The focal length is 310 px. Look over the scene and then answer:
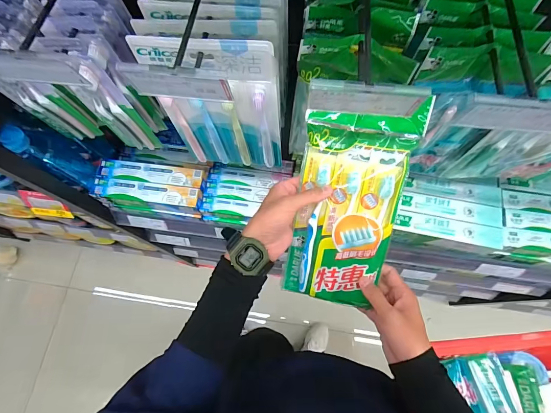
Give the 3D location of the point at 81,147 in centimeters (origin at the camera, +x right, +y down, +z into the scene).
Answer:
(-40.2, -12.2, 63.8)

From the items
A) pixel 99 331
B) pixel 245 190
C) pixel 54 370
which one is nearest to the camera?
pixel 245 190

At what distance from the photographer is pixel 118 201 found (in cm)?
68.6

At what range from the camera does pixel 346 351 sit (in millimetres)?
1262

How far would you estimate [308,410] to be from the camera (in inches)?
13.55

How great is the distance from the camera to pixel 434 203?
0.623m

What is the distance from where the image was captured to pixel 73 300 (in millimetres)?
1439

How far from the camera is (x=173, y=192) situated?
646 mm

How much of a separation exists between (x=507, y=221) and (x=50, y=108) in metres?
0.823

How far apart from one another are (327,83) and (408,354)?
301 millimetres

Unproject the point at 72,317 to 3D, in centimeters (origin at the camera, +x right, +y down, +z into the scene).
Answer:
(-93.9, 51.3, 142.6)

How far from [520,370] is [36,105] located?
81.9cm

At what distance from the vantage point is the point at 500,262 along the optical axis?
2.182 ft

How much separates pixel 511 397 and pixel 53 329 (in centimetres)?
164.6

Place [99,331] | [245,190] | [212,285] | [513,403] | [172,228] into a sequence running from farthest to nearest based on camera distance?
[99,331], [172,228], [245,190], [513,403], [212,285]

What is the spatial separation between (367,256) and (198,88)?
0.281 meters

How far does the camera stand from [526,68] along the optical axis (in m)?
0.265

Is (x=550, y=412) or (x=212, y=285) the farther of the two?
(x=550, y=412)

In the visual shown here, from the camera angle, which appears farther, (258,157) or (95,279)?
(95,279)

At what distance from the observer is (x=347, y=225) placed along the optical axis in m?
0.391

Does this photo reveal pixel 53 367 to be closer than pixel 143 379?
No

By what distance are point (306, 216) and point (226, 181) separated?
309 mm

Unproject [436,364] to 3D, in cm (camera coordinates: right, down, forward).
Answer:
(18.1, 17.8, 34.6)
